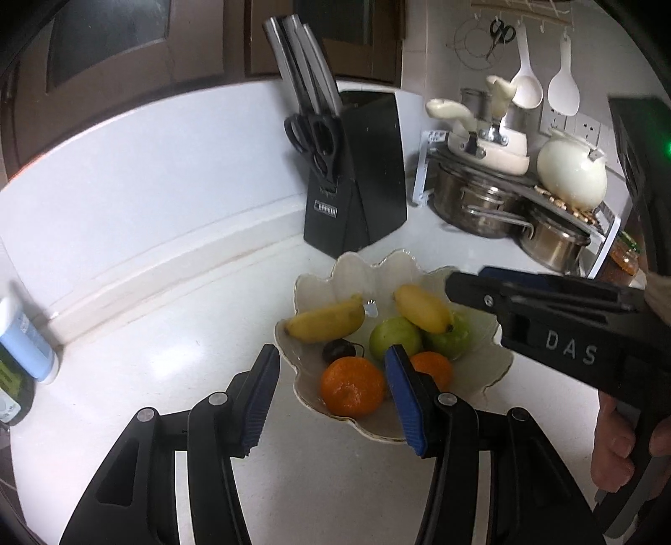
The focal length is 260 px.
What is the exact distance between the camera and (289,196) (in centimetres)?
38.6

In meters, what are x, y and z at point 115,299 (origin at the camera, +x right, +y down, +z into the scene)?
(-0.303, 0.020, 0.264)

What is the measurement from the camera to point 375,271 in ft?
0.897

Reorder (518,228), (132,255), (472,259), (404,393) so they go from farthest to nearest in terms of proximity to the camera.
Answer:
(518,228) > (472,259) > (132,255) > (404,393)

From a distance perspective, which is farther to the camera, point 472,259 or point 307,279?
point 472,259

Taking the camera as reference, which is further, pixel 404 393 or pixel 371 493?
pixel 371 493

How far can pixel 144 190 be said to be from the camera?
238 millimetres

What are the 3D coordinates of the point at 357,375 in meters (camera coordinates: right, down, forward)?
(0.017, 0.062, 0.170)

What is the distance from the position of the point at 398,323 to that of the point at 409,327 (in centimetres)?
1.0

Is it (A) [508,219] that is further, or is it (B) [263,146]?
(A) [508,219]

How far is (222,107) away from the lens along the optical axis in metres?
0.241

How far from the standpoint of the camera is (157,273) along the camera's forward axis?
29.6 centimetres

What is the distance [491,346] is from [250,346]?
0.236m

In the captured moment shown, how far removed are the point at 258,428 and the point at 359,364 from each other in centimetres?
11.3

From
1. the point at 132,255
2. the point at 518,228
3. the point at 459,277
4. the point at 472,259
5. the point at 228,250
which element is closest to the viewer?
the point at 459,277

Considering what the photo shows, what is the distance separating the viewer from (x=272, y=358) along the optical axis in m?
0.101

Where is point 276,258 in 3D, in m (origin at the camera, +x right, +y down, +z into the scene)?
(-0.082, -0.038, 0.373)

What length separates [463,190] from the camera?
40.6cm

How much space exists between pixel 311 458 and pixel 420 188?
49.5cm

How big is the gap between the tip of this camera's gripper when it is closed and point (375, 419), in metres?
0.075

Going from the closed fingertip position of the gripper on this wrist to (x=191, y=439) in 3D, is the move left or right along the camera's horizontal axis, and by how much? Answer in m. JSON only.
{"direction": "left", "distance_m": 0.038}

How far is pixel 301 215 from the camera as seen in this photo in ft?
1.319

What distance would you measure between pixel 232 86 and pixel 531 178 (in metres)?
0.526

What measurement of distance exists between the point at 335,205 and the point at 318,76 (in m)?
0.169

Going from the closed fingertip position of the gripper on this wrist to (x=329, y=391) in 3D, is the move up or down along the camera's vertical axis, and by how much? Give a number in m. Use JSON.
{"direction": "down", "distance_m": 0.039}

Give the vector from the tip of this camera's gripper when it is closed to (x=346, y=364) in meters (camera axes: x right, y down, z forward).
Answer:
(0.010, 0.021, 0.046)

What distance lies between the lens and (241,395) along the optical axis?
0.251 feet
